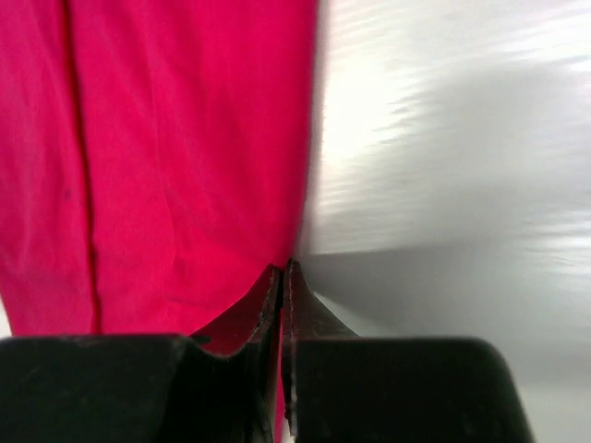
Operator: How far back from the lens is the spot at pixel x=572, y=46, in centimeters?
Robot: 9.0
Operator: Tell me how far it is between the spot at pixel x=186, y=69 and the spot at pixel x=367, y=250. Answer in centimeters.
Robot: 9.9
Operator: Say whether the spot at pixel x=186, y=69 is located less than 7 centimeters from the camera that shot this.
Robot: No
